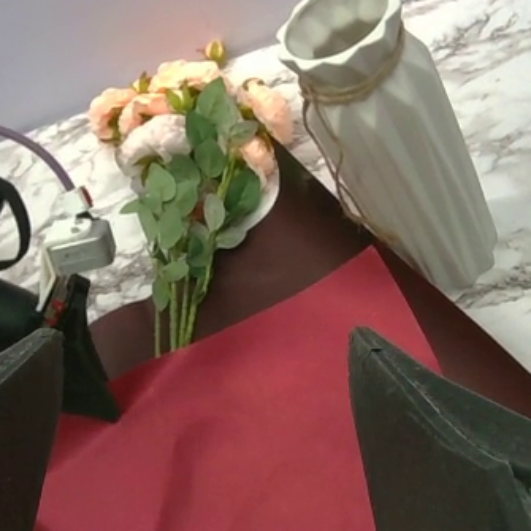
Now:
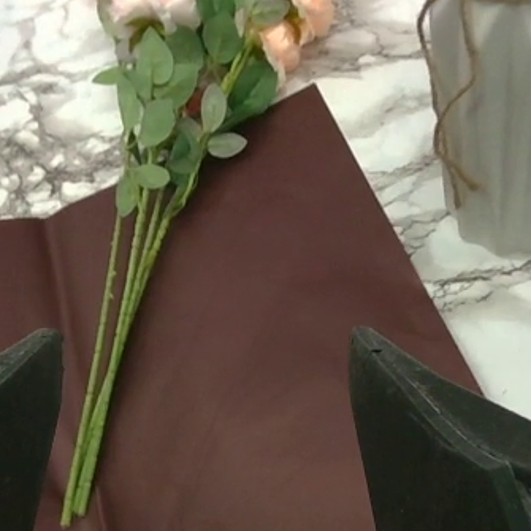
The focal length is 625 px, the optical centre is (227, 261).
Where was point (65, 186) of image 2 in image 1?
[99, 297]
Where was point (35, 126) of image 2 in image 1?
hidden
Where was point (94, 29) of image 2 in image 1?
[113, 173]
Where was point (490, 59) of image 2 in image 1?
[348, 141]
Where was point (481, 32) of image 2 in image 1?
[335, 125]
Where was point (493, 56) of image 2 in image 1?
[349, 138]
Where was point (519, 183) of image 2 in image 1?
[418, 228]
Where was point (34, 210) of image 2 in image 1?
hidden
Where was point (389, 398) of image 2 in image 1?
on the gripper
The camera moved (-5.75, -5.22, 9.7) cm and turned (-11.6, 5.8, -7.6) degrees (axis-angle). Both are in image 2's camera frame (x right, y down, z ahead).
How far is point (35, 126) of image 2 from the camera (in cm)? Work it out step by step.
Same point in image 1: hidden, so can't triangulate
Depth by eye ≈ 61.2 cm
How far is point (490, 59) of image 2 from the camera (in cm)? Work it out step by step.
Same point in image 1: (348, 141)
Lens distortion: small
With the camera's turn undone = (348, 141) rotated by (11.6, -5.8, 7.6) degrees = (313, 20)
Disparity in x = 313 - 490 = -177 px
Pixels from centre = 313 - 227 = 86 px
Depth = (focal length × move right - pixels from centre × move ahead) / disparity = (625 × (-5.75) - 86 × 9.7) / (-177) = (-3593.75 - 834.2) / (-177) = -4427.95 / (-177) = 25.0 cm
